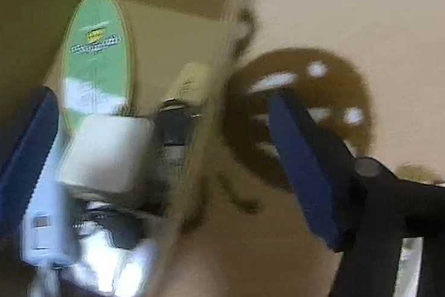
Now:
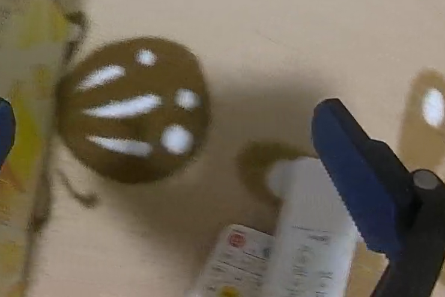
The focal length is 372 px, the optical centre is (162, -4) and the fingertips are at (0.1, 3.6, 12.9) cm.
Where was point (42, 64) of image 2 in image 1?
[215, 60]
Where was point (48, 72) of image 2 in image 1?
[220, 69]
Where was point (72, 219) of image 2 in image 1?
[227, 223]
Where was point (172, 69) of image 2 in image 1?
[340, 85]
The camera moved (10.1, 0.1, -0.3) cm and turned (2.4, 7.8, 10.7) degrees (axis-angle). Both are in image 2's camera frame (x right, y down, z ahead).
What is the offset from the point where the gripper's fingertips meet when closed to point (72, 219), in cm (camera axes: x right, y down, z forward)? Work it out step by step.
Match in image 1: (227, 223)
Lens distortion: too large to triangulate
Depth by eye ≈ 20.7 cm
Right of the camera ≈ -5.9 cm
Down from the camera ≈ 14.6 cm
Offset = (right, down, depth) - fingertips = (-5.9, 14.6, 20.7) - (0.1, 3.6, 12.9) = (-6.0, 11.0, 7.8) cm
Would closing now pinch that exact spot? no
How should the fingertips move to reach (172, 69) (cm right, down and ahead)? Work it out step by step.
Match in image 1: (340, 85)
Lens distortion: too large to triangulate
Depth by eye ≈ 26.4 cm
Right of the camera = (x - centre x) × depth / focal length = (172 - 162) × 26.4 / 372 = 0.7 cm
Down from the camera = (y - centre y) × depth / focal length = (69 - (-4)) × 26.4 / 372 = 5.2 cm
Offset = (right, down, depth) - fingertips = (0.7, 5.2, 26.4) - (0.1, 3.6, 12.9) = (0.6, 1.6, 13.5) cm
Would closing now pinch that exact spot? no
